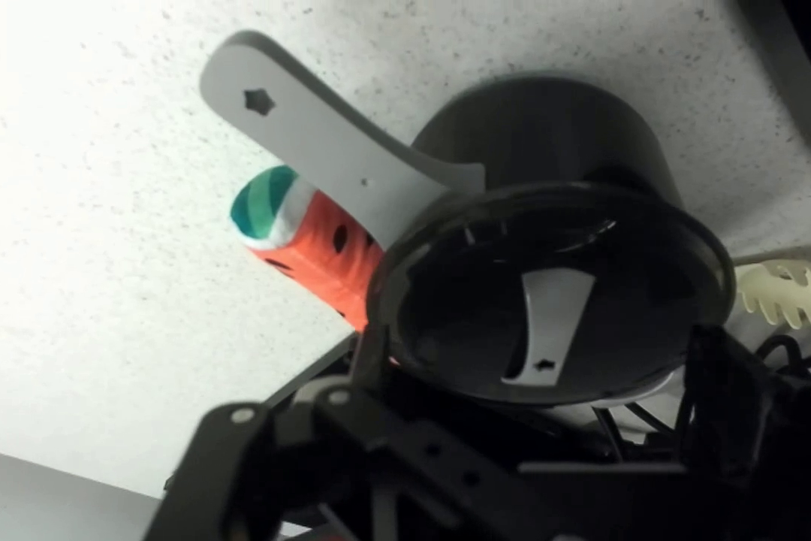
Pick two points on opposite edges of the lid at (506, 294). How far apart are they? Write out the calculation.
True size ≈ 10.9 cm
Edge pixels: (370, 294), (735, 294)
Size in pixels = 735 − 370 = 365 px
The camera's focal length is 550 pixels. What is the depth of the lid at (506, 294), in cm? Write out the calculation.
Depth = focal length × true size / size in pixels = 550 × 10.9 / 365 = 16.4 cm
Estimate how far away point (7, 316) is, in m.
0.356
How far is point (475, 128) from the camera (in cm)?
18.9
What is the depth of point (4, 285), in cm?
32.9
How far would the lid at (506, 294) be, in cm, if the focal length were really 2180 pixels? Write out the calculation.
Depth = focal length × true size / size in pixels = 2180 × 10.9 / 365 = 65.1 cm
